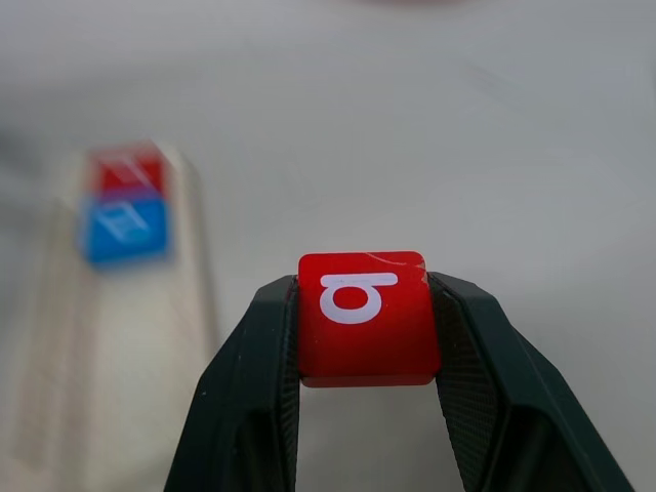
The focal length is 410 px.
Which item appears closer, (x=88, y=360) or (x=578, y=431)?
(x=578, y=431)

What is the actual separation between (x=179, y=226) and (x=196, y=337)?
0.052 m

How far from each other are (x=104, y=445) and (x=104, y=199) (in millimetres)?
98

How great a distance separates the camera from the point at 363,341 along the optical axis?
0.087 m

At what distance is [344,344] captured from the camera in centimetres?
8.7

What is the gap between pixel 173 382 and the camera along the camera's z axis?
0.129 meters

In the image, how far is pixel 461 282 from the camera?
0.092 m

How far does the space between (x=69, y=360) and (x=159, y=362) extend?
0.030 m

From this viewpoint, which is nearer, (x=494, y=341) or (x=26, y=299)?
(x=494, y=341)

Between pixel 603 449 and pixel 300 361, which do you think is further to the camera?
pixel 300 361

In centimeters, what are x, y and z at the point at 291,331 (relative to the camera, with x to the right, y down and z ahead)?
(-0.6, 1.6, 7.5)

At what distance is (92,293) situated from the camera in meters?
0.148

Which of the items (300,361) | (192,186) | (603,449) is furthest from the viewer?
(192,186)

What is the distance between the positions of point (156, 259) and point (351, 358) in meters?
0.103

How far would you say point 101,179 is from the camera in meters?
0.178

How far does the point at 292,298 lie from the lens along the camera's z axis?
8.5cm

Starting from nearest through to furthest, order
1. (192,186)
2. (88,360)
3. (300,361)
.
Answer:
1. (300,361)
2. (88,360)
3. (192,186)

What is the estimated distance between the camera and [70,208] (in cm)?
17.3

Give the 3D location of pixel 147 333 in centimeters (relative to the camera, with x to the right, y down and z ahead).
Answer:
(-6.1, 3.1, 13.9)

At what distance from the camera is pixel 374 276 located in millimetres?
95

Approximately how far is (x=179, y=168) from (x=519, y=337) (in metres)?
0.170

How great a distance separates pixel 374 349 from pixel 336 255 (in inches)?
1.01

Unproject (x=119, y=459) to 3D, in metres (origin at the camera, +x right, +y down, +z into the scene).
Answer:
(-0.058, 0.061, 0.115)
